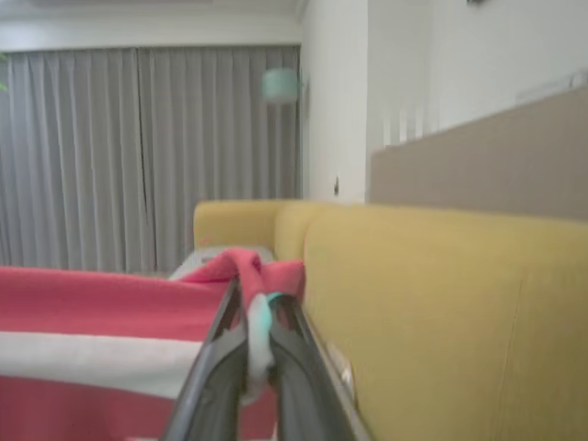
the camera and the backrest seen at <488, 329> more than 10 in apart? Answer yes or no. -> Yes
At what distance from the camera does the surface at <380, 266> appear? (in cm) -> 66.3 cm
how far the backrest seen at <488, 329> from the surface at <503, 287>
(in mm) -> 45 mm
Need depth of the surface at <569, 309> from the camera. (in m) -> 0.365 m
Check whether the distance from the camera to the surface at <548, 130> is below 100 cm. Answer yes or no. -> Yes
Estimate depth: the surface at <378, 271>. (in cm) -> 66.5 cm
